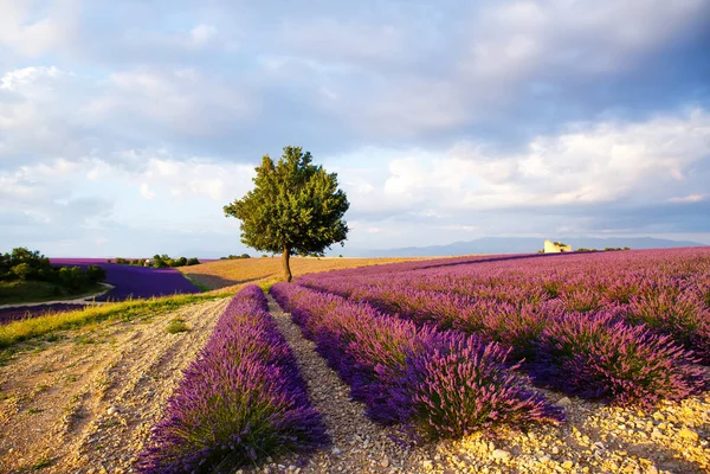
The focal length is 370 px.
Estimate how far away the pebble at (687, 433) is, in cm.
237.1
